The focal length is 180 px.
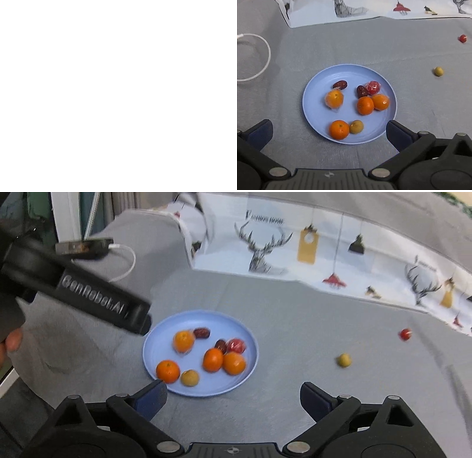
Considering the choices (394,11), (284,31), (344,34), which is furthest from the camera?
(394,11)

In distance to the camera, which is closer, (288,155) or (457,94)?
(288,155)

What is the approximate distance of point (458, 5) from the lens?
676 millimetres

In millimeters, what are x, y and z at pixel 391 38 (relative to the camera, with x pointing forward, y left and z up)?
(519, -118, 175)

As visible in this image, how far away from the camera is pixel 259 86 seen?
0.936 ft

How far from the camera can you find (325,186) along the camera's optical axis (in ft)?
0.182

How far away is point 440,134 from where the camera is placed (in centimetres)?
34.8

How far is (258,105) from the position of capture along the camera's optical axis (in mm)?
268

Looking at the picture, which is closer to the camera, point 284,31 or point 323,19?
point 284,31

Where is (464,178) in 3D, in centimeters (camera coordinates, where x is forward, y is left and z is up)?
(5.5, -4.6, -3.5)

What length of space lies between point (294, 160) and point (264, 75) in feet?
0.571

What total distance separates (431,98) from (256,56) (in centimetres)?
39.8

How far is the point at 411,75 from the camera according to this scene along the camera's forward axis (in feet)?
1.440

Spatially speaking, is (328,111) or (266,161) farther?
(328,111)

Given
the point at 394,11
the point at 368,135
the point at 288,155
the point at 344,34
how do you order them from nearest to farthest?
the point at 288,155, the point at 368,135, the point at 344,34, the point at 394,11

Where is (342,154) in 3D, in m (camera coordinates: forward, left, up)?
(0.313, 0.020, -0.113)

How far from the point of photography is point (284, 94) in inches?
13.98

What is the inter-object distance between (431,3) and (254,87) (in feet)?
2.511

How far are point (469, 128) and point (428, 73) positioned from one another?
188 mm

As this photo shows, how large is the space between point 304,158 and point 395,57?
34.9 cm

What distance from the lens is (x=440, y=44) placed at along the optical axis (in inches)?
20.77

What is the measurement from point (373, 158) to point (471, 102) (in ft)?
1.033

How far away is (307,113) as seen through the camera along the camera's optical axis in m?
0.330
